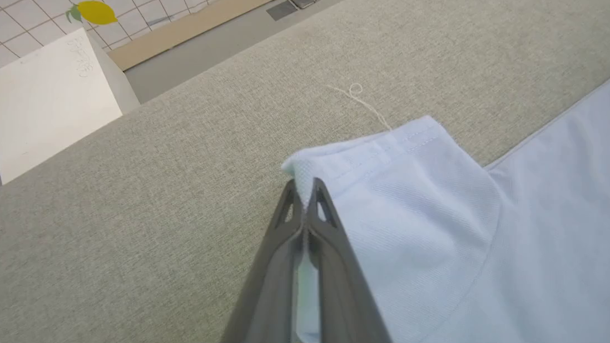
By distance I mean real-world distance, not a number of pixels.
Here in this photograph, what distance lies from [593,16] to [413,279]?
29.3 centimetres

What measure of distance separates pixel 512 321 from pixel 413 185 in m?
0.09

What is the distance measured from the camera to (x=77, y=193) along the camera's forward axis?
16.5cm

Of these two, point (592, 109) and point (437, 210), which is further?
point (592, 109)

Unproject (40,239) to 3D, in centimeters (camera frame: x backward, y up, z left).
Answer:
(-15.4, -4.1, 16.0)

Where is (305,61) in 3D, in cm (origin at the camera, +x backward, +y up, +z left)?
(-20.4, 8.4, 0.0)

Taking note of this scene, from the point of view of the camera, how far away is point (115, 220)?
0.520 feet

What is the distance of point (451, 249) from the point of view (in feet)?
0.51

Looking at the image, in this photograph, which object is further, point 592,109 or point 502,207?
point 592,109

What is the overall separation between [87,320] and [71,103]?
0.45 meters

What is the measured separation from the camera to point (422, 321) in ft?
0.47

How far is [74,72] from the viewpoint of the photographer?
17.90 inches

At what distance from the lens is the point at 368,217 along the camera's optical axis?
0.499ft

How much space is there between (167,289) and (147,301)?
0.01m

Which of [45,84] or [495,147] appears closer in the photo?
[495,147]

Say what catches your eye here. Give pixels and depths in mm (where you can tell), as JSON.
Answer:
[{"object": "loose thread", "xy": [365, 102]}, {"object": "sleeve", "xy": [401, 199], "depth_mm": 160}, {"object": "white box", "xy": [46, 99], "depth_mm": 436}, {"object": "tiled wall", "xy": [13, 5], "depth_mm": 414}]

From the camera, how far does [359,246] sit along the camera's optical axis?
14.4 centimetres

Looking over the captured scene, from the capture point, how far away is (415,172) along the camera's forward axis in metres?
0.17
